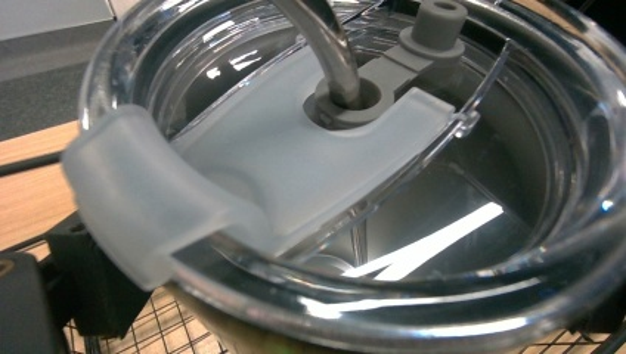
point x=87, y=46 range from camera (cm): 125.7
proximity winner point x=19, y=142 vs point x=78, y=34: point x=19, y=142
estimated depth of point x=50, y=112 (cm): 105.5
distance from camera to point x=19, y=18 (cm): 116.4
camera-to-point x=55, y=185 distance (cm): 24.4
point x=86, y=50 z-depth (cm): 124.2
